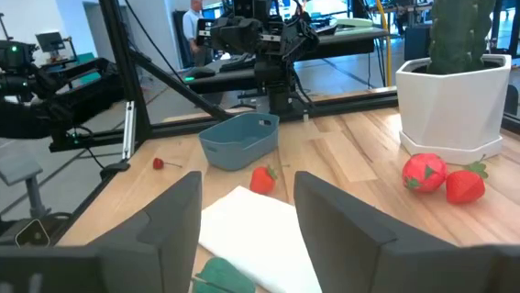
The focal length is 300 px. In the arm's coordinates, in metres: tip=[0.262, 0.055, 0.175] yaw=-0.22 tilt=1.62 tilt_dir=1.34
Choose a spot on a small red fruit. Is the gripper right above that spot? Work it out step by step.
Small red fruit: at (425, 167)
Spot straight below the gripper: below the image
Error right in the image ≈ 0.215 m
Error up in the image ≈ 0.240 m
Image right, in the arm's axes = (cos(yaw), sin(yaw)) = (cos(-0.22), sin(-0.22)) = (0.976, -0.218)
Image up, in the arm's axes = (-sin(yaw), cos(yaw)) = (0.218, 0.976)
Move = error right × image right + error up × image up = 0.215 × (0.976, -0.218) + 0.240 × (0.218, 0.976) = (0.262, 0.187) m
Goal = tip + move = (0.262, 0.055) + (0.262, 0.187) = (0.524, 0.242) m
Length of the move = √(0.262² + 0.187²) = 0.322 m
Lined up (within 0.02 m)? 0.322 ≥ 0.02, so no
